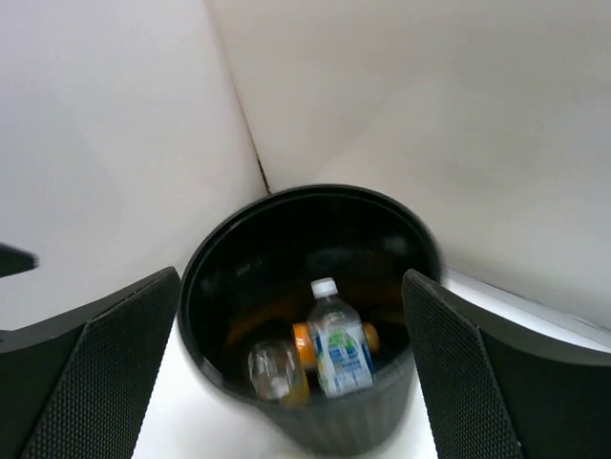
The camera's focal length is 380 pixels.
spatial distance the surface at <437, 364> to the surface at <234, 222> ... 32.6cm
the surface at <180, 396> distance to camera ... 56.4cm
nearer the camera, the surface at <477, 182> or the surface at <437, 364> ... the surface at <437, 364>
dist the surface at <146, 348> to the surface at <489, 241> ... 54.1cm
